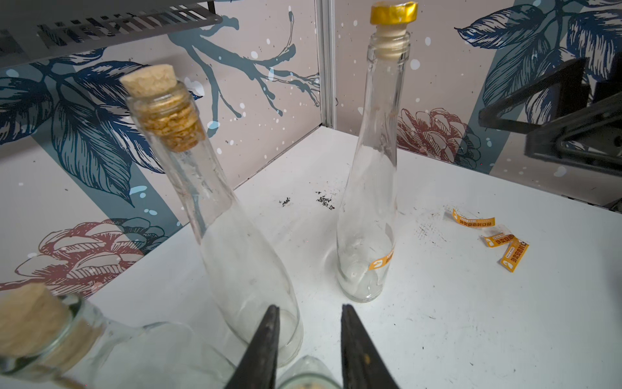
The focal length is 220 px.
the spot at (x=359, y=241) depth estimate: 0.249 m
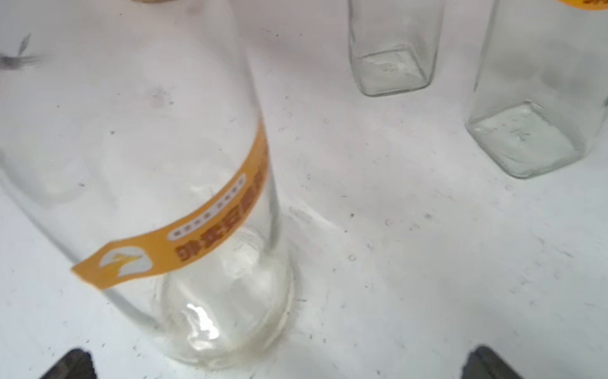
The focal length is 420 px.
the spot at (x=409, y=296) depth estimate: 0.218 m
